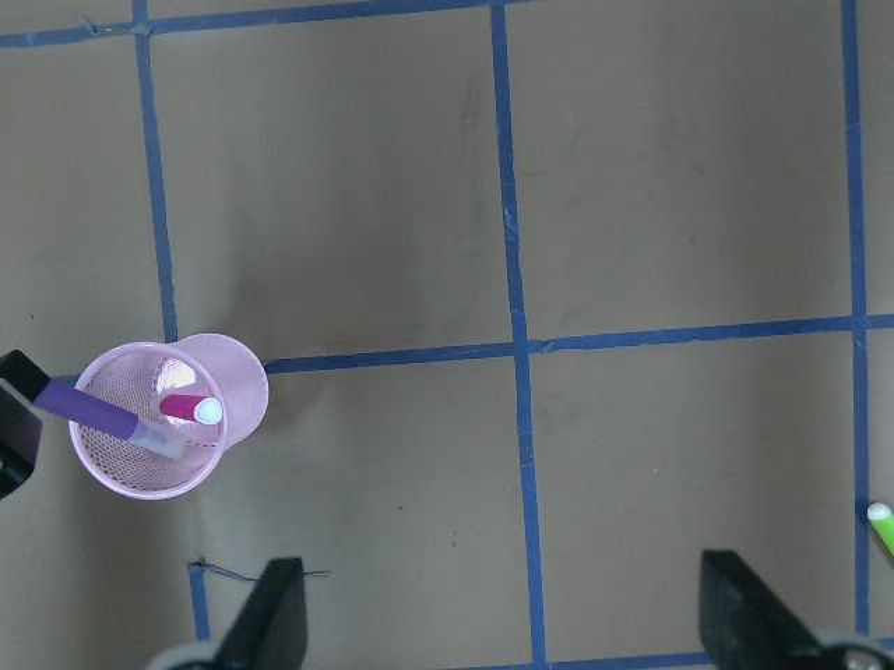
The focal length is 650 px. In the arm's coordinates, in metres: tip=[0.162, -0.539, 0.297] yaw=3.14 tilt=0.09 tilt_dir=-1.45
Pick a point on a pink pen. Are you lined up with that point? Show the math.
Pink pen: pixel (187, 408)
Going straight down, the gripper lands at: (473, 406)
Gap right in the picture ≈ -0.167 m
Gap up in the picture ≈ 0.015 m
Picture right, in the arm's axes = (cos(yaw), sin(yaw)) = (cos(3.14), sin(3.14)) = (-1.000, 0.002)
Picture up, in the arm's axes = (-sin(yaw), cos(yaw)) = (-0.002, -1.000)
Move = gap right * picture right + gap up * picture up = -0.167 * (-1.000, 0.002) + 0.015 * (-0.002, -1.000) = (0.167, -0.015) m
New position = tip + move = (0.162, -0.539) + (0.167, -0.015) = (0.329, -0.554) m
Distance to move = sqrt(0.167^2 + (-0.015)^2) = 0.168 m
Lined up (within 0.02 m)? 0.168 >= 0.02, so no
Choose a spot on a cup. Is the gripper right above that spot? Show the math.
Cup: pixel (125, 462)
Going straight down, the gripper lands at: (473, 406)
Gap right in the picture ≈ -0.210 m
Gap up in the picture ≈ -0.019 m
Picture right, in the arm's axes = (cos(yaw), sin(yaw)) = (cos(3.14), sin(3.14)) = (-1.000, 0.002)
Picture up, in the arm's axes = (-sin(yaw), cos(yaw)) = (-0.002, -1.000)
Move = gap right * picture right + gap up * picture up = -0.210 * (-1.000, 0.002) + (-0.019) * (-0.002, -1.000) = (0.210, 0.019) m
New position = tip + move = (0.162, -0.539) + (0.210, 0.019) = (0.372, -0.520) m
Distance to move = sqrt(0.210^2 + 0.019^2) = 0.211 m
Lined up (within 0.02 m)? 0.211 >= 0.02, so no
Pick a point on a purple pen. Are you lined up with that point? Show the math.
Purple pen: pixel (90, 411)
Going straight down, the gripper lands at: (473, 406)
Gap right in the picture ≈ -0.199 m
Gap up in the picture ≈ 0.020 m
Picture right, in the arm's axes = (cos(yaw), sin(yaw)) = (cos(3.14), sin(3.14)) = (-1.000, 0.002)
Picture up, in the arm's axes = (-sin(yaw), cos(yaw)) = (-0.002, -1.000)
Move = gap right * picture right + gap up * picture up = -0.199 * (-1.000, 0.002) + 0.020 * (-0.002, -1.000) = (0.199, -0.020) m
New position = tip + move = (0.162, -0.539) + (0.199, -0.020) = (0.361, -0.559) m
Distance to move = sqrt(0.199^2 + (-0.020)^2) = 0.200 m
Lined up (within 0.02 m)? 0.200 >= 0.02, so no
